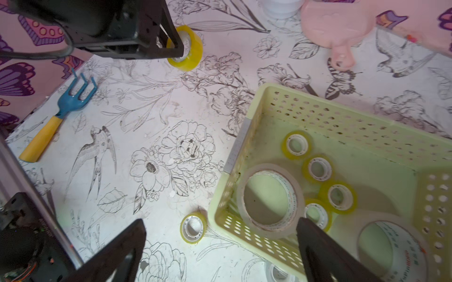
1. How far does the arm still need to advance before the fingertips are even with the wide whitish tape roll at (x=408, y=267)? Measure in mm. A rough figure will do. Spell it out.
Fifty-six millimetres
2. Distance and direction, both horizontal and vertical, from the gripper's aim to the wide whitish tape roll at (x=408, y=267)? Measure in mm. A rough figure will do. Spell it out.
Right: two hundred forty-five millimetres / down: one hundred forty-eight millimetres
